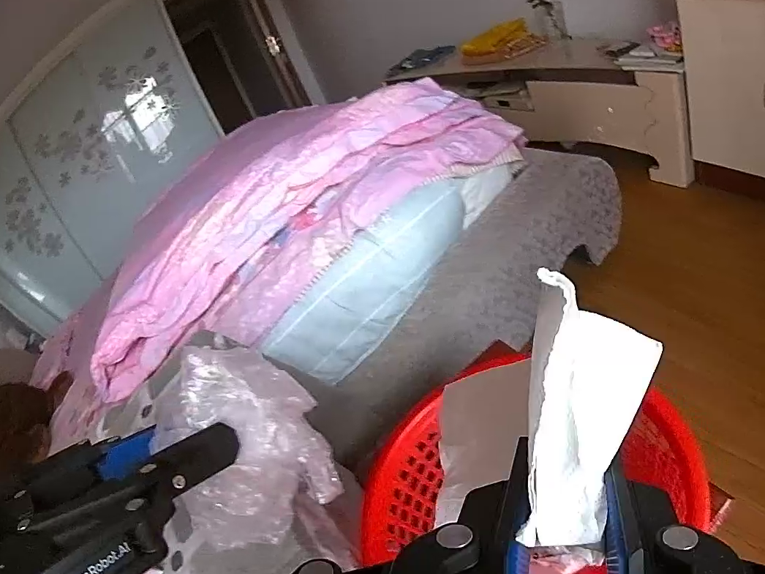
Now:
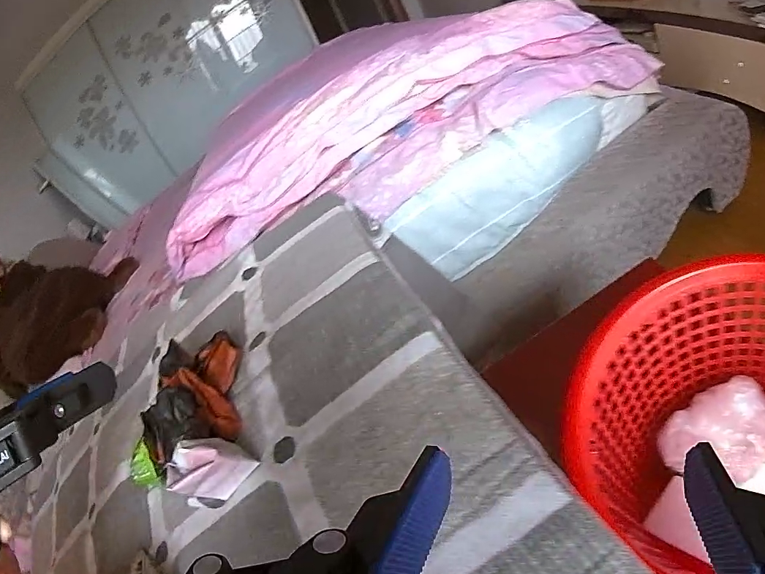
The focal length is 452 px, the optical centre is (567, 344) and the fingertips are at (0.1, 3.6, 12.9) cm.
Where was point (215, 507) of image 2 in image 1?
out of view
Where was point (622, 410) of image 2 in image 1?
[429, 506]
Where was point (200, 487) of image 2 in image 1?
out of view
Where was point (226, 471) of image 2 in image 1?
out of view
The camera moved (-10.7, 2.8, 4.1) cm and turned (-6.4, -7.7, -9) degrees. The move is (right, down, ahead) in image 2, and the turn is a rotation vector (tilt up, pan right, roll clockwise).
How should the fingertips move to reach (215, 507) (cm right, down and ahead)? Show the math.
Same point in image 1: out of view, so can't triangulate
Depth ~ 18.1 cm
Right of the camera ~ -19.5 cm
Down from the camera ~ 9.1 cm
Offset = (right, down, depth) - fingertips = (-19.5, 9.1, 18.1) - (0.1, 3.6, 12.9) = (-19.6, 5.5, 5.2) cm
Between the fingers? no
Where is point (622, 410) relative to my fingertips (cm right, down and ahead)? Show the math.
Same point in image 1: (429, 506)
Lens distortion: too large to triangulate
Depth ~ 28.5 cm
Right of the camera = (x - centre x) * depth / focal length = (622 - 567) * 28.5 / 452 = 3.5 cm
Down from the camera = (y - centre y) * depth / focal length = (410 - 344) * 28.5 / 452 = 4.2 cm
Offset = (right, down, depth) - fingertips = (3.5, 4.2, 28.5) - (0.1, 3.6, 12.9) = (3.4, 0.6, 15.6) cm
Between the fingers? no
